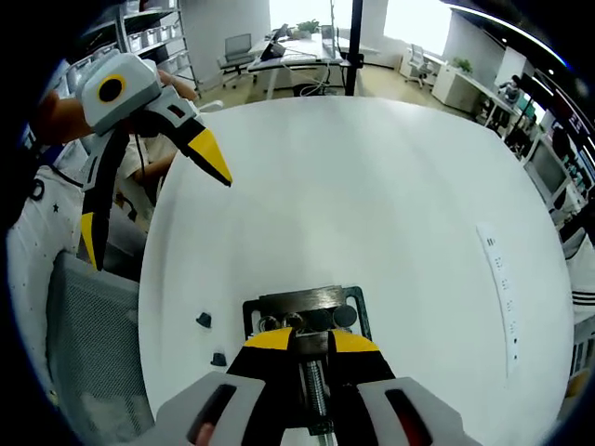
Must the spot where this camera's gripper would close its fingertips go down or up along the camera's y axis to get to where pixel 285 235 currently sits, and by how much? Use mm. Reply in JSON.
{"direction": "up", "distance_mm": 62}

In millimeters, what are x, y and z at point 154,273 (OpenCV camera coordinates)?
(-227, 57, 230)

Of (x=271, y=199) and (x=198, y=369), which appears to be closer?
(x=198, y=369)

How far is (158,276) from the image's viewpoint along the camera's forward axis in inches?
8.97

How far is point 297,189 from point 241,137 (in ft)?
0.649

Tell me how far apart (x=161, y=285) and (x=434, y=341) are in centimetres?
37.9

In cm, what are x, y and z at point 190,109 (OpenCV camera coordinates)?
(-9.8, -10.8, 12.1)

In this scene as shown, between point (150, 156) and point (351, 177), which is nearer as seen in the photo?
point (351, 177)

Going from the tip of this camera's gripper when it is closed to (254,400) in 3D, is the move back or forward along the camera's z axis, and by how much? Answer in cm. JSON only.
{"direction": "back", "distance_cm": 8.1}

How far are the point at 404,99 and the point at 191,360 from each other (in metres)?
3.176

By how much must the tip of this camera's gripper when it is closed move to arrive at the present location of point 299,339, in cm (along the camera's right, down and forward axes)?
(-0.9, 3.1, 3.3)

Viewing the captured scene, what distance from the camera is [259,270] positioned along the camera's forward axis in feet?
0.770

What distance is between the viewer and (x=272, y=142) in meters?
0.348

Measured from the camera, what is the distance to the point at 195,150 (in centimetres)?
11.8

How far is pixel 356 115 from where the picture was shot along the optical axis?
1.309ft

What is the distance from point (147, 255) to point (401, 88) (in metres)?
3.649

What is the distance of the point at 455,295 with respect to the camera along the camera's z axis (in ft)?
0.691

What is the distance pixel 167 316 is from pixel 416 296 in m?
0.329

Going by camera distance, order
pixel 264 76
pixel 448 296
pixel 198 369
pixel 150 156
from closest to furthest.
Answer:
1. pixel 198 369
2. pixel 448 296
3. pixel 150 156
4. pixel 264 76

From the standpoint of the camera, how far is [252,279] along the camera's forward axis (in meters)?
0.230

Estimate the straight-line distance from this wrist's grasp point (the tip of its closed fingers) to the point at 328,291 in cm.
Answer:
5.9

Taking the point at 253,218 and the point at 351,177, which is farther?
the point at 351,177

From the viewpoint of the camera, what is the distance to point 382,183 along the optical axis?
29.7 cm

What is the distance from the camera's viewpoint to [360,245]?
0.815 feet

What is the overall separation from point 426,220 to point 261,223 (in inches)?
9.73

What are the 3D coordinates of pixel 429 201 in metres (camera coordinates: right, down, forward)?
(0.210, -0.058, 0.283)

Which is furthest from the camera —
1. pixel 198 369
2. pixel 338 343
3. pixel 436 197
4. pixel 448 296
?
pixel 436 197
